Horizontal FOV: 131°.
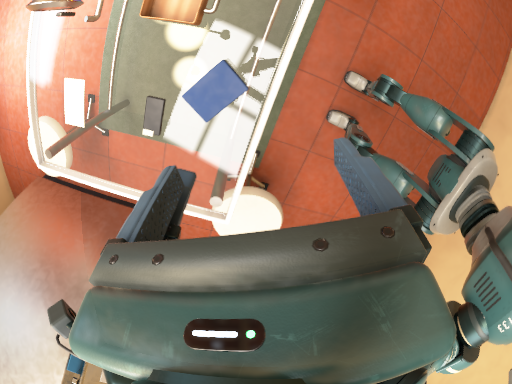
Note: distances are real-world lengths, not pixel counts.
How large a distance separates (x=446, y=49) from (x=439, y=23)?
0.19 metres

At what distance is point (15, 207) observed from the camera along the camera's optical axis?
1.02 m

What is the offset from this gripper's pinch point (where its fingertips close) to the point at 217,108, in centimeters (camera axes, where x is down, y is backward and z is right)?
(-17.2, -33.3, -8.7)

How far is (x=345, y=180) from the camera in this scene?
0.414 feet

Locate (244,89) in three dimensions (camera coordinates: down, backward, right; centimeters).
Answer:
(-22.7, -45.9, -2.5)

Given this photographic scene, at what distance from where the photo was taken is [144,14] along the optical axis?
330 millimetres

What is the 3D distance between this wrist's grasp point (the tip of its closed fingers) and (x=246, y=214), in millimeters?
912

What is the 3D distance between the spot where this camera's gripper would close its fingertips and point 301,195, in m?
1.48

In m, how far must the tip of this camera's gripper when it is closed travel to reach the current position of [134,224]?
0.09

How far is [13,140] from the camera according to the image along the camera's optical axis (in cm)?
119.4

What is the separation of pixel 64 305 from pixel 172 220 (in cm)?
13.2

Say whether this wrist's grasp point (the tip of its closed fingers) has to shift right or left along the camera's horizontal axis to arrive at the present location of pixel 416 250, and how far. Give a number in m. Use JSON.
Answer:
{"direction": "right", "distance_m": 0.045}

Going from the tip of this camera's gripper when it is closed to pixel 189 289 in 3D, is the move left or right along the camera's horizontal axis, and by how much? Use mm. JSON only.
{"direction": "left", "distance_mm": 17}

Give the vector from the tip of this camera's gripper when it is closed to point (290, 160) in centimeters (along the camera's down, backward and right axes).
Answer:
(-18.4, -127.2, 22.4)

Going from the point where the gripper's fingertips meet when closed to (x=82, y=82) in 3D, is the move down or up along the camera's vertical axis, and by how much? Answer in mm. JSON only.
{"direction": "up", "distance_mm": 267}

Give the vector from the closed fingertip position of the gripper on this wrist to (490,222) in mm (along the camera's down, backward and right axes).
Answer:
(85, -131, 500)

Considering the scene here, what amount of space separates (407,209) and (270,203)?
37.06 inches

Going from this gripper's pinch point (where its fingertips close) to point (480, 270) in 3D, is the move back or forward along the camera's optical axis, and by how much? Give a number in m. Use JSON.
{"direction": "forward", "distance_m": 0.093}

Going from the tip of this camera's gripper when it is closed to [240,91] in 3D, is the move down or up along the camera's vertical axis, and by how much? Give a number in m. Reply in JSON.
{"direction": "up", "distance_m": 0.204}

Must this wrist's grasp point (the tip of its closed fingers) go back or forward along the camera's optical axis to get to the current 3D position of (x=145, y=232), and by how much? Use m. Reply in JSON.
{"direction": "back", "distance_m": 0.046}
